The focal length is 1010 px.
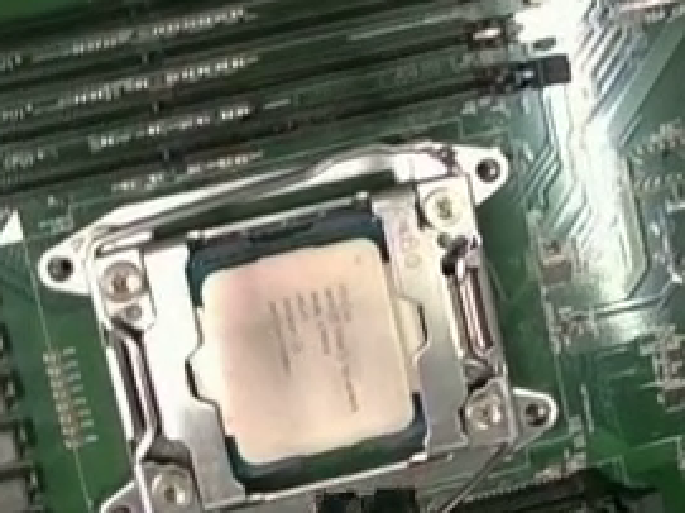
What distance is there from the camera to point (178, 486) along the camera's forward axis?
219 millimetres

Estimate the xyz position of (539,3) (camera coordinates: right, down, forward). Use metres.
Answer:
(0.042, -0.053, 0.209)

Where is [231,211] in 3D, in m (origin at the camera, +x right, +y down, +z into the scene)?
(-0.024, -0.010, 0.215)

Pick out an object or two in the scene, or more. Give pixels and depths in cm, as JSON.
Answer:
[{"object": "silvery square cpu", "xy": [307, 362], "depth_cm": 21.6}, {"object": "metal-framed socket", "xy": [130, 395], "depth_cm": 21.7}]

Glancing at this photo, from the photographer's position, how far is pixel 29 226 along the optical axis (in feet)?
0.695

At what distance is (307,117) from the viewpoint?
0.700ft

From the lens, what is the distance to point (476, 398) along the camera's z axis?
0.225 m

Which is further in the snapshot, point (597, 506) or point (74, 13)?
point (597, 506)

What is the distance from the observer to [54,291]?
215 mm

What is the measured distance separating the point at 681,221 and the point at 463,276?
0.176 ft

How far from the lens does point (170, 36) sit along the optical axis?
0.207 meters

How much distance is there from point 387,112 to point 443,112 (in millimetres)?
13

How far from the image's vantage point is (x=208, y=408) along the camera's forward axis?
0.709 feet

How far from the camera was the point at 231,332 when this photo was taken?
21.4cm

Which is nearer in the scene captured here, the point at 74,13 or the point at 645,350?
the point at 74,13

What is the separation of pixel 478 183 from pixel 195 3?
7.3 cm

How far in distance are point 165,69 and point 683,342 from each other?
0.133 metres
